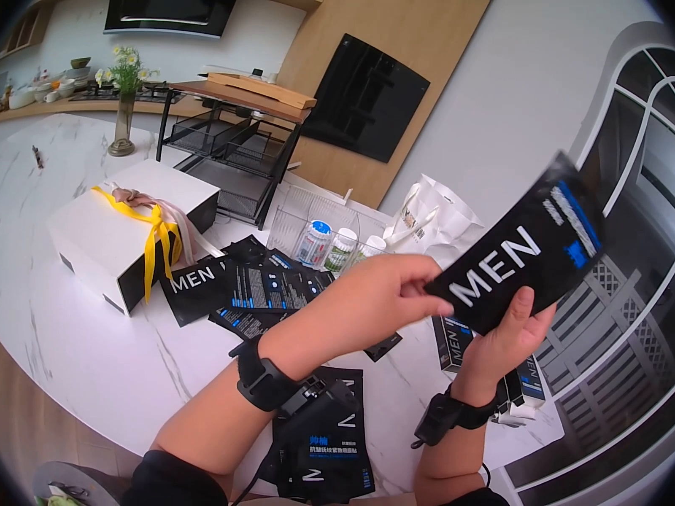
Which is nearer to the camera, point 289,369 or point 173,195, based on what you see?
point 289,369

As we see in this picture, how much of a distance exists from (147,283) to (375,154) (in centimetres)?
164.2

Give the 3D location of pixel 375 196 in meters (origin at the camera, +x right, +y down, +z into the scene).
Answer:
(0.259, -0.384, 1.728)

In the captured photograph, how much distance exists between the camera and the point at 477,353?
203 millimetres

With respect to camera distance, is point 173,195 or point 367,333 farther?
point 173,195

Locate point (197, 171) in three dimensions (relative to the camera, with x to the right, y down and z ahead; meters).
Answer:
(-0.405, -0.236, 0.644)

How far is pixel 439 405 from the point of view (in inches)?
7.98

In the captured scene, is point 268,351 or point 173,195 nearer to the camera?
point 268,351

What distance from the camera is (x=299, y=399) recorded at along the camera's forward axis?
175 millimetres

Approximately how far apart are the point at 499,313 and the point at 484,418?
13.8cm

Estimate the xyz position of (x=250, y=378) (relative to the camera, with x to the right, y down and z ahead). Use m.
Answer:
(-0.060, 0.087, 0.159)

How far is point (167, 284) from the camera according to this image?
34.6 cm

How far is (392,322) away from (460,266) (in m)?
0.067

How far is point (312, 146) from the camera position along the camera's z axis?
1355mm

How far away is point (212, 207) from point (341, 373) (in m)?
0.394

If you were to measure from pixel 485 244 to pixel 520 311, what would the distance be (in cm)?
6.7

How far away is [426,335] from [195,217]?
51.8 centimetres

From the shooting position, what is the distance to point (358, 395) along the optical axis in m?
0.343

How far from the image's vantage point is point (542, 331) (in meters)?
0.168

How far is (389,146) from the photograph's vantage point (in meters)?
1.568

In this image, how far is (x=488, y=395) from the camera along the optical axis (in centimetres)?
20.2
